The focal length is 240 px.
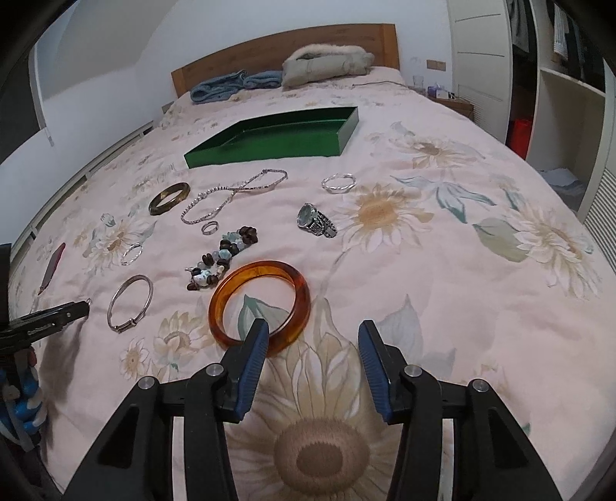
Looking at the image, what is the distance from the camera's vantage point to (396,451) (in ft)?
0.291

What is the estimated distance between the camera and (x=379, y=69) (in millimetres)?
1086

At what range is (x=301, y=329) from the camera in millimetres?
145

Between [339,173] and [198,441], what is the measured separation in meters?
0.281

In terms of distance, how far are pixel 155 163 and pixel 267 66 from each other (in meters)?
1.476

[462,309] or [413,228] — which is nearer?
[462,309]

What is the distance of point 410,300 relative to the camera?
144 mm

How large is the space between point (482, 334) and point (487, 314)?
0.62 inches

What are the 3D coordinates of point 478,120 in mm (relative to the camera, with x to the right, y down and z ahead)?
(1130, -977, 1110)

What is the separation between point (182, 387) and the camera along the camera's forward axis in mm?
67

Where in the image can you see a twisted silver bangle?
(339,182)

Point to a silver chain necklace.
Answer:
[235,195]

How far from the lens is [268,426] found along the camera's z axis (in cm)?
10.7

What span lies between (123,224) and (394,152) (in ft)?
1.432

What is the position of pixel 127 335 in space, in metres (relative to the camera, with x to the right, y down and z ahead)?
(-0.169, 0.066, 0.159)

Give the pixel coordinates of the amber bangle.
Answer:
(260, 305)

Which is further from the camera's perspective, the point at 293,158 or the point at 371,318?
the point at 293,158

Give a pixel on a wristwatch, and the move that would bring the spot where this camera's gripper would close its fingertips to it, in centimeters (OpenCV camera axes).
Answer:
(316, 221), offset (0.1, -7.4, 8.5)

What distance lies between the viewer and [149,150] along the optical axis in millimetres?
757

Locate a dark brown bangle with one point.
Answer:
[169,199]

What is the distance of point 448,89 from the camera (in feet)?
4.309

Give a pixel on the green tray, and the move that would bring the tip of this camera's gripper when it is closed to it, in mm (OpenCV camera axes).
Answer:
(270, 152), offset (-68, -203, 201)

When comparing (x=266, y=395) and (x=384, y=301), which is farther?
(x=384, y=301)
